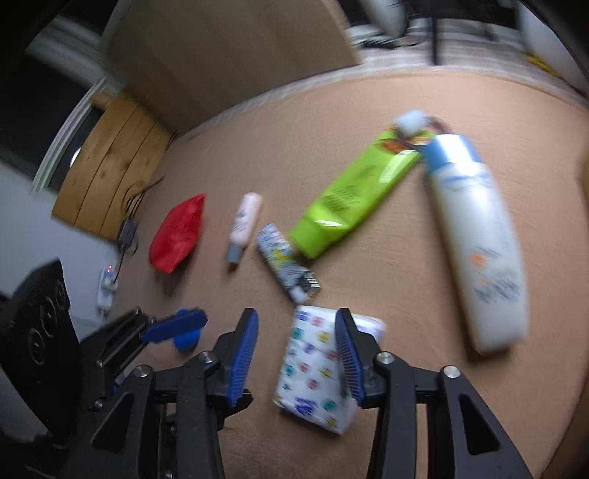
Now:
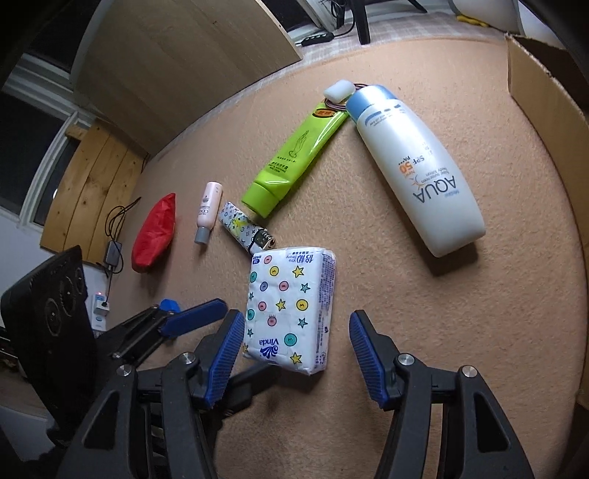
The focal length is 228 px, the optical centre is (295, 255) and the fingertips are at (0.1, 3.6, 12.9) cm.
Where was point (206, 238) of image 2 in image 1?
[238, 256]
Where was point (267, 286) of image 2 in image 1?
[313, 350]
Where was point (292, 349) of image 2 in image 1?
[330, 413]
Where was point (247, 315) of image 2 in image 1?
[286, 370]
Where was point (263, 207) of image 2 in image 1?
[313, 247]
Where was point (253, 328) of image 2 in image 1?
[291, 384]
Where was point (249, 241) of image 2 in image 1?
[291, 281]
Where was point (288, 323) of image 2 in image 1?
[330, 391]
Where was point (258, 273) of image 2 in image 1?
[303, 331]
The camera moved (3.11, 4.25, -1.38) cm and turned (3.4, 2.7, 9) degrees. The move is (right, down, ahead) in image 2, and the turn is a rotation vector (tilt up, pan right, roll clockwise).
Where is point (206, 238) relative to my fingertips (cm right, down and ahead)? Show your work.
Same point in image 1: (238, 256)
Lens distortion: small
With the camera's turn undone = (238, 256) rotated by (-3.4, -2.7, -9) degrees = (228, 280)
Shift in y = 280 − 238 = 42 px
Pixels from centre = 280 − 255 = 25 px
Depth = (focal length × move down − pixels from centre × move ahead) ÷ shift = (228 × 4.25 − 25 × (-1.38)) ÷ 42 = (969 − (-34.5)) ÷ 42 = 1003.5 ÷ 42 = 23.9 cm
Right of the camera ≈ -9.8 cm
Down from the camera ≈ -2.0 cm
Offset = (right, down, depth) − fingertips = (-9.8, -2.0, 23.9) − (0.1, 3.6, 12.9) = (-9.9, -5.6, 11.0) cm
Would closing now pinch that exact spot? no
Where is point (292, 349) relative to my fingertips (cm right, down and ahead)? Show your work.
Same point in image 1: (330, 413)
Lens distortion: too large to triangulate
Depth by eye ≈ 11.6 cm
Right of the camera ≈ -0.2 cm
Down from the camera ≈ 5.0 cm
Offset = (right, down, depth) − fingertips = (-0.2, 5.0, 11.6) − (0.1, 3.6, 12.9) = (-0.3, 1.4, -1.3) cm
Would closing now pinch that exact spot? yes
